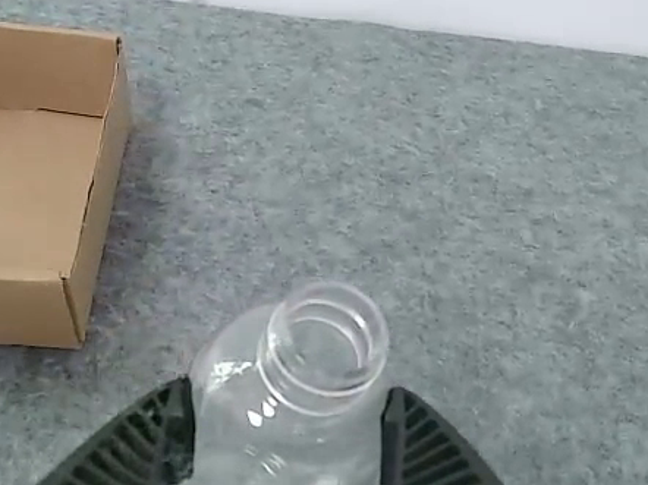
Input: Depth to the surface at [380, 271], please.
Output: ~34.5 cm
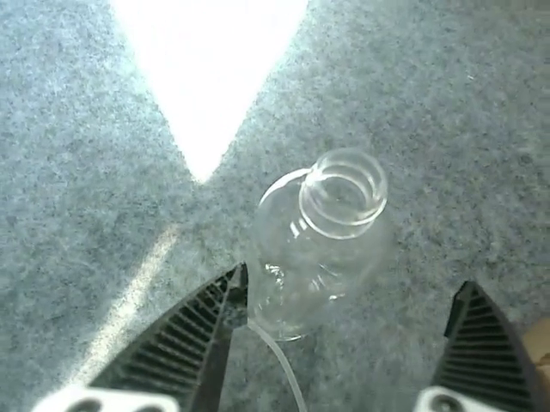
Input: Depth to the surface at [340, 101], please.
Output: ~25.4 cm
